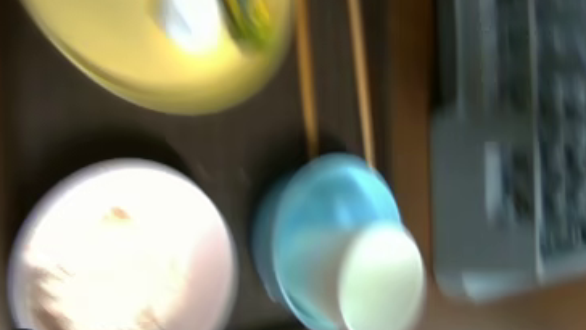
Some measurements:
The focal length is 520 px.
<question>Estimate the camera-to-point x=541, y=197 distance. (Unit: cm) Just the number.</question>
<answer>43.5</answer>
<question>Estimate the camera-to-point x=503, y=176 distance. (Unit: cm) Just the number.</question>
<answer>45.8</answer>
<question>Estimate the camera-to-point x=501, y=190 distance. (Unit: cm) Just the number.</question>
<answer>45.9</answer>
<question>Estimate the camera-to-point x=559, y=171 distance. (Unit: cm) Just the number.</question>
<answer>48.3</answer>
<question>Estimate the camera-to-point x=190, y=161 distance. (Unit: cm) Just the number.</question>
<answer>34.9</answer>
